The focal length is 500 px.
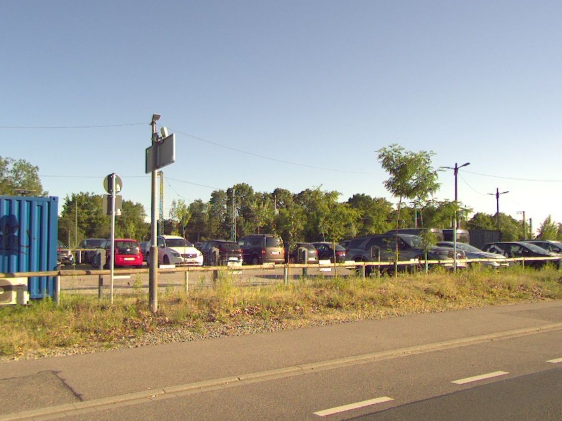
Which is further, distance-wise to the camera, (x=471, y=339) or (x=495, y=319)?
(x=495, y=319)

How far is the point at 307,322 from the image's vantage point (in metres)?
9.53

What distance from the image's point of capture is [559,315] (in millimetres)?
11374

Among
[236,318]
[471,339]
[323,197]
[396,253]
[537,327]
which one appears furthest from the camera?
[396,253]

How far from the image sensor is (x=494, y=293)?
14459 millimetres

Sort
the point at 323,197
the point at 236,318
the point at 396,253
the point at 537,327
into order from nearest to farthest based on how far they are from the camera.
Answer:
the point at 236,318, the point at 537,327, the point at 323,197, the point at 396,253

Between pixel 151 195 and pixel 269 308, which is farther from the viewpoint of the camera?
pixel 269 308

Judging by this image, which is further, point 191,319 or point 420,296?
point 420,296

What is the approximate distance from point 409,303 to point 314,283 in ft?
7.72

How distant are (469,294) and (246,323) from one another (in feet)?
24.7

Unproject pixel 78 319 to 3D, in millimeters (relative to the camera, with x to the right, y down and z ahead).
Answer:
(-3526, 1822, 8207)

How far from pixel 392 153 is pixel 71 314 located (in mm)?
10627

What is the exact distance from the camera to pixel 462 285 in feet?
48.4

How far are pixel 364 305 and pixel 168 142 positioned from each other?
18.7 ft

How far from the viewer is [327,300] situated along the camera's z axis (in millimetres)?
11357

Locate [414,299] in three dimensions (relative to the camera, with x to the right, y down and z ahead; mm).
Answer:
(3156, 2082, 12495)

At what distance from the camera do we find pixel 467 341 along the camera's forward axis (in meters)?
8.57

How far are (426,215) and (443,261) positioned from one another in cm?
279

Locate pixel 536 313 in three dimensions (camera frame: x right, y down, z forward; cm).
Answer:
(549, 218, 1161)

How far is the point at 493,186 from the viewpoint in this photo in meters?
64.5

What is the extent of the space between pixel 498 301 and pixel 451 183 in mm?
36211

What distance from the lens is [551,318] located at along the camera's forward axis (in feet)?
36.2

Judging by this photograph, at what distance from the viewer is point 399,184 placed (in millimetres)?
16042
